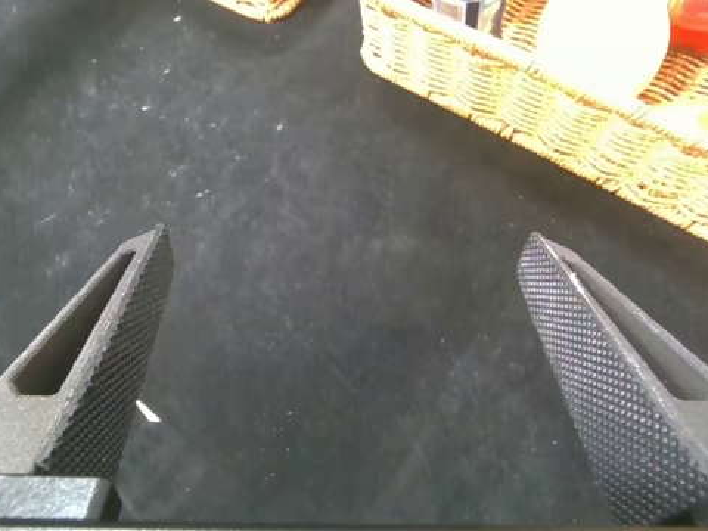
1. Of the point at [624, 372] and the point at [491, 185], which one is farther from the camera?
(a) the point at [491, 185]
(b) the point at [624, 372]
(a)
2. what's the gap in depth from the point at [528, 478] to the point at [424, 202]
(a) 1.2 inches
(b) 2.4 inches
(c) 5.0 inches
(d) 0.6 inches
(b)
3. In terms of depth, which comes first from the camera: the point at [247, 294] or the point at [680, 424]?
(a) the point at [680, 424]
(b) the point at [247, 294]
(a)
